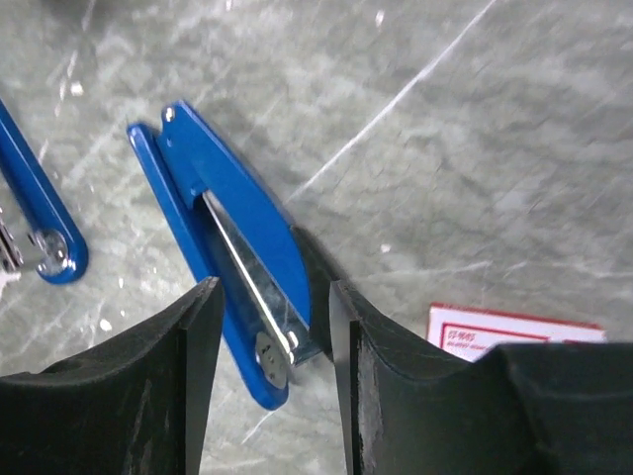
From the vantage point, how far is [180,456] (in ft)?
0.300

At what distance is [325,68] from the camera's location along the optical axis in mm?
209

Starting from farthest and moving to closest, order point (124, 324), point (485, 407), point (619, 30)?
point (124, 324)
point (619, 30)
point (485, 407)

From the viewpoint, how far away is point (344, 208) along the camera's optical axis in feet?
0.693

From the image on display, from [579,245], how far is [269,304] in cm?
13.7

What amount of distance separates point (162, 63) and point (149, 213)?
8.3cm

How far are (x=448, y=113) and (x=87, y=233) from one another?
21.1cm

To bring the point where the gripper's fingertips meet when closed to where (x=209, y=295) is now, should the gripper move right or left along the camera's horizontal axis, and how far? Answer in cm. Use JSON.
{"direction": "left", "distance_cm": 1.8}

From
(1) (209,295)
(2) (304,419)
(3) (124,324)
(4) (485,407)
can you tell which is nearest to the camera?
(4) (485,407)

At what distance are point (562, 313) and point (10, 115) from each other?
327 mm

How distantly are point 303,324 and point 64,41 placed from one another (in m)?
0.219

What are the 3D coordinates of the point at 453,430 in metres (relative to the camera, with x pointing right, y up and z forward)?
(0.015, -0.021, 0.046)

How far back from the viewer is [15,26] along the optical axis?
25.4cm

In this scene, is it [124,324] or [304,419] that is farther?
[124,324]

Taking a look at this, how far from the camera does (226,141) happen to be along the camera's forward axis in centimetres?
22.4

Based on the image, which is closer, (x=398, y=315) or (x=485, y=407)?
(x=485, y=407)

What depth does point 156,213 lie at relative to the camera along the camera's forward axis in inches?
9.33

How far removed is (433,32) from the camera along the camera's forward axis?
0.644 ft

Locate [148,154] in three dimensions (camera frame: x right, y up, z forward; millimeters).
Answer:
(-81, 40, 203)

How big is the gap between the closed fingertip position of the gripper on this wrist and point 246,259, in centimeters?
5.7

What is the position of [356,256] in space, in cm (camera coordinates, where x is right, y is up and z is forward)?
(1.9, -0.9, 21.1)

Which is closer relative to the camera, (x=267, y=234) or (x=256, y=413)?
(x=267, y=234)

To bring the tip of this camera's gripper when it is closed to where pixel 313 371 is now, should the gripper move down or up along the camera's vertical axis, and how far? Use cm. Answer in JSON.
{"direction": "down", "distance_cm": 5.1}

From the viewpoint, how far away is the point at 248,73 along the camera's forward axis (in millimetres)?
219

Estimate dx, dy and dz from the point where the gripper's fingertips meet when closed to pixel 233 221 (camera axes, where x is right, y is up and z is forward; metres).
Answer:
(-0.024, 0.026, 0.049)

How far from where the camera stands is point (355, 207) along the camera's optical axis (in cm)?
21.0

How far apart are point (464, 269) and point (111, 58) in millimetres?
222
